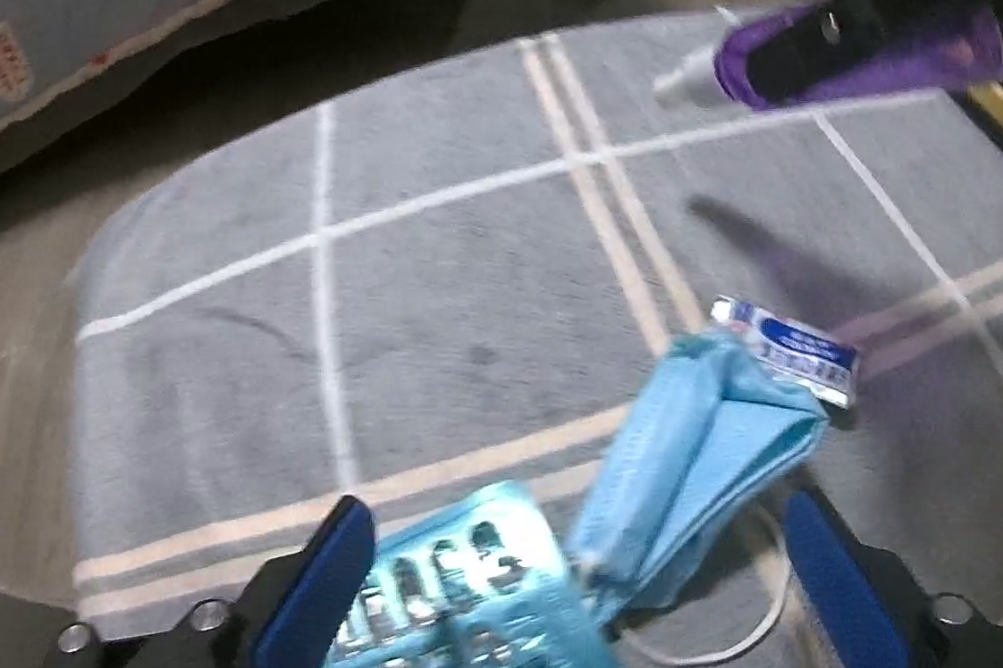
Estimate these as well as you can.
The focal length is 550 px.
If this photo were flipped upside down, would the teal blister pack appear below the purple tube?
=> no
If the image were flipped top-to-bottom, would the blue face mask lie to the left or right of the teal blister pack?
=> right
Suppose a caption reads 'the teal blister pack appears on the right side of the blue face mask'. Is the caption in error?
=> yes
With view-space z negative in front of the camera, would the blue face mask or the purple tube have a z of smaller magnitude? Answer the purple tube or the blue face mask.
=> the purple tube
